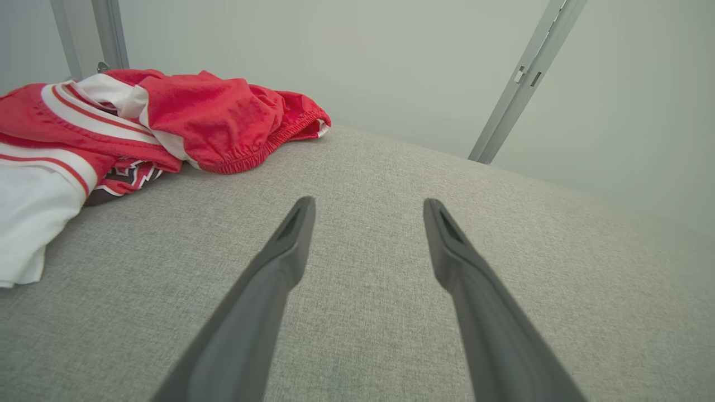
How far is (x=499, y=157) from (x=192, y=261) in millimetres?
791

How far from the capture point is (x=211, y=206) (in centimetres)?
23.5

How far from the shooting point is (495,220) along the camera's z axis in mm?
311

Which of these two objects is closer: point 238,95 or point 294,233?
point 294,233

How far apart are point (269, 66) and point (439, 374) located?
2.386ft

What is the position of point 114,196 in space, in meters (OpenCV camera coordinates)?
(-0.200, 0.004, 0.218)

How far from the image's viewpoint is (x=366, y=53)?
647mm

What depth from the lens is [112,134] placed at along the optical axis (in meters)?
0.20

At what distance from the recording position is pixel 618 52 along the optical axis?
588 mm

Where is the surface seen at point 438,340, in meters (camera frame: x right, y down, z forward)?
(0.057, 0.104, 0.187)

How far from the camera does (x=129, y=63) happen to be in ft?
2.32

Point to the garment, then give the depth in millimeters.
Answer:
[168,118], 219 millimeters

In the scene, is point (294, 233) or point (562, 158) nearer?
point (294, 233)

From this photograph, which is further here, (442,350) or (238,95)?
(238,95)

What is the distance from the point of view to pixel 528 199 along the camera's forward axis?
1.237 ft

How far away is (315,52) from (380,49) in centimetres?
15.8

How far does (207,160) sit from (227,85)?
0.08m

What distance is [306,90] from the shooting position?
708 mm
